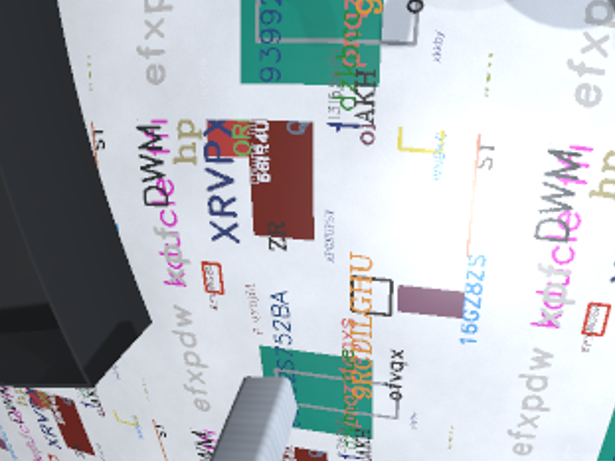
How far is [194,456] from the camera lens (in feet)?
1.10

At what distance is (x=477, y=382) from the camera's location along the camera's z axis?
0.827ft

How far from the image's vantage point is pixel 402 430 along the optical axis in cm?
27.7

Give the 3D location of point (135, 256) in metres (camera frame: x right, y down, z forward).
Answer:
(-0.092, 0.012, 0.286)

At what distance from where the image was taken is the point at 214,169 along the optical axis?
252mm

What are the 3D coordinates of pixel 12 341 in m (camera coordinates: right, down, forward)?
(-0.197, 0.064, 0.328)

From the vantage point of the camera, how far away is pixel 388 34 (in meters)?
0.21

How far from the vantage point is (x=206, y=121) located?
244mm

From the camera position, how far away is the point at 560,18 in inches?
7.18

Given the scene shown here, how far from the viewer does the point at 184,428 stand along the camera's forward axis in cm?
32.8

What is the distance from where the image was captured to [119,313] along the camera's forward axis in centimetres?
27.6
